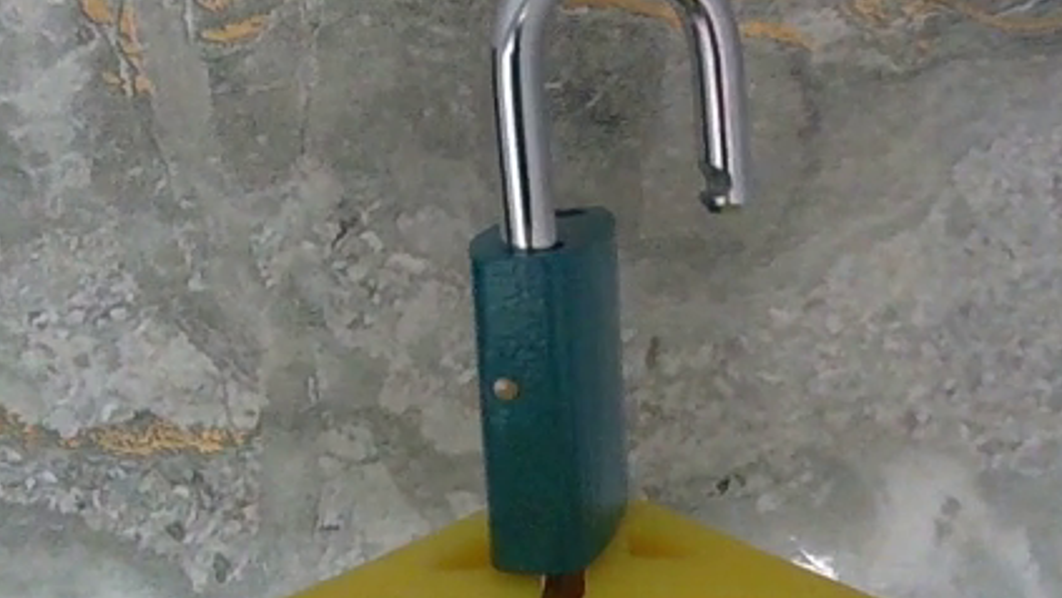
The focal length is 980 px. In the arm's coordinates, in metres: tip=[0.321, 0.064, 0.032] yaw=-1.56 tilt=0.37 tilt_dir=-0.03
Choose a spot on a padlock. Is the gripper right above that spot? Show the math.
Padlock: at (553, 393)
Spot straight below the gripper: (560, 476)
Error right in the picture ≈ -0.001 m
Error up in the picture ≈ 0.020 m
Picture right, in the arm's axes = (cos(yaw), sin(yaw)) = (cos(-1.56), sin(-1.56)) = (0.011, -1.000)
Picture up, in the arm's axes = (-sin(yaw), cos(yaw)) = (1.000, 0.011)
Move = error right × picture right + error up × picture up = -0.001 × (0.011, -1.000) + 0.020 × (1.000, 0.011) = (0.020, 0.001) m
New position = tip + move = (0.321, 0.064) + (0.020, 0.001) = (0.341, 0.065) m
Length of the move = √(0.020² + 0.001²) = 0.02002 m
Lined up (within 0.02 m)? 0.02002 ≥ 0.02, so no
